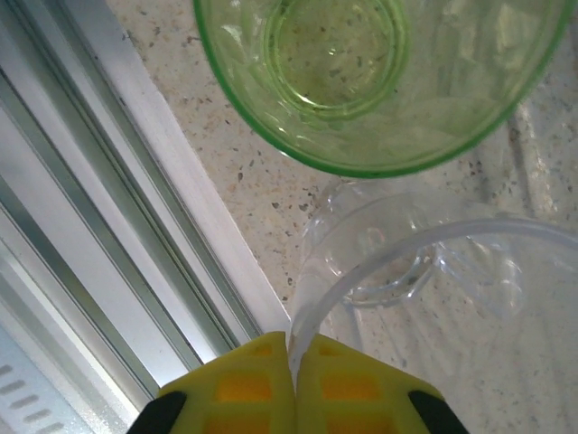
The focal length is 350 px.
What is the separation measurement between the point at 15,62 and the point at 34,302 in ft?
0.364

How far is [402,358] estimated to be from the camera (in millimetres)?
186

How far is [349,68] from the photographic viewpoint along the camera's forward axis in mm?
141

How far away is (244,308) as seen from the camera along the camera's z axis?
0.177 m

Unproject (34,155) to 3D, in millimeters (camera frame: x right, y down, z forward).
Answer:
(-111, -29, 153)

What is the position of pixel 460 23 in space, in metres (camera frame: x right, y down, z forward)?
(0.067, -0.077, 0.137)

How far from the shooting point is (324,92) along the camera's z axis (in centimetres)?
14.3

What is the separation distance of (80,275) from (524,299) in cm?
22.1

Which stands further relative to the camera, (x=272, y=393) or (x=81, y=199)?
(x=81, y=199)

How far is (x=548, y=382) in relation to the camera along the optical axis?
0.632ft

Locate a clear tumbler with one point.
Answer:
(424, 271)

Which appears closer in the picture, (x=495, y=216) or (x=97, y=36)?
(x=97, y=36)

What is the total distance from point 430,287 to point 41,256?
0.618 ft

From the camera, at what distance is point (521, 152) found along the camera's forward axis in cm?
15.3

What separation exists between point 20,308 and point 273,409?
7.03 inches

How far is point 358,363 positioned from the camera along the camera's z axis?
72 millimetres

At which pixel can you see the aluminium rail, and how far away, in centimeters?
(117, 226), 16.3 centimeters

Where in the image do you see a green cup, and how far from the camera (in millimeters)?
(361, 81), 142 millimeters

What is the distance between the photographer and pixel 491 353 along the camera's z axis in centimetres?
18.7

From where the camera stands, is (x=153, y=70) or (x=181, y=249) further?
(x=181, y=249)
